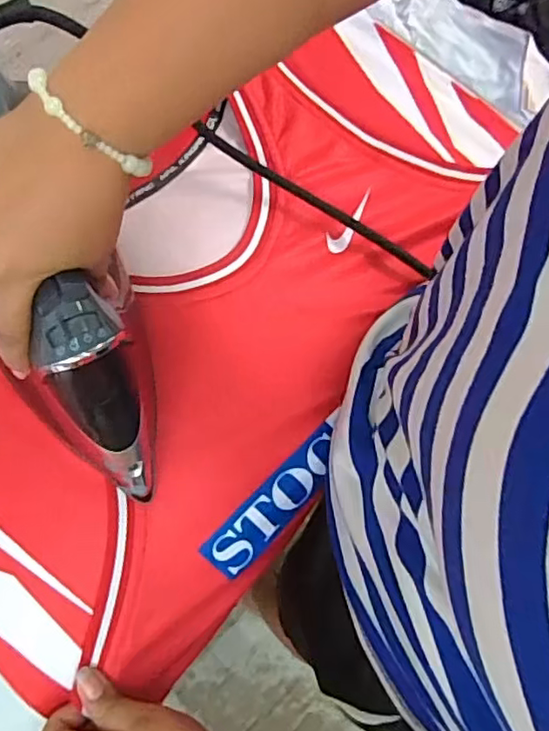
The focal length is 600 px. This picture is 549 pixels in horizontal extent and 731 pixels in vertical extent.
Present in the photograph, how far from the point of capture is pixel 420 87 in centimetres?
53.2

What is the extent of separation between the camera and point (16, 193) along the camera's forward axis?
0.257 m

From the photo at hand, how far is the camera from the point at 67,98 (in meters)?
0.241

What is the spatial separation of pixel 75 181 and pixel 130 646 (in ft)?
0.976

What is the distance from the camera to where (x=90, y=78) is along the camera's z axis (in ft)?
0.776

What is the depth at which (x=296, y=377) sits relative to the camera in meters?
0.456

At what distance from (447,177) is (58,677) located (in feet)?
1.549

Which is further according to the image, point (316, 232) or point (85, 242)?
point (316, 232)

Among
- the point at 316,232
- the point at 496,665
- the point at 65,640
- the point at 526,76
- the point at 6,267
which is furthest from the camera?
the point at 526,76

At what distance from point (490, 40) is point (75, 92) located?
54.6 centimetres

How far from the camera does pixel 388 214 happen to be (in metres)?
0.500

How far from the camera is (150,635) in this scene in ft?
1.313

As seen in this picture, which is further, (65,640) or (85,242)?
(65,640)

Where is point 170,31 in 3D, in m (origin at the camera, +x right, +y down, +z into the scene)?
(-0.042, -0.135, 0.231)

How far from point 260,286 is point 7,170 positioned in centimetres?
23.6

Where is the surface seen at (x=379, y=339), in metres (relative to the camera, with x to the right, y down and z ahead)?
(0.070, -0.019, 0.427)

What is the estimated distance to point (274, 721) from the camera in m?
1.089

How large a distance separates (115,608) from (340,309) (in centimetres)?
26.8

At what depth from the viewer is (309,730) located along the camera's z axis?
1139 millimetres

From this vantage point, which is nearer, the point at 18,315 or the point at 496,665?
the point at 496,665

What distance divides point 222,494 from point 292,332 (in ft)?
0.431

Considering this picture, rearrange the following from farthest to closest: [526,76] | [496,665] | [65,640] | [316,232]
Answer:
[526,76], [316,232], [65,640], [496,665]

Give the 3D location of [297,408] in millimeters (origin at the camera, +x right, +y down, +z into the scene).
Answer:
(14, 31, 451)
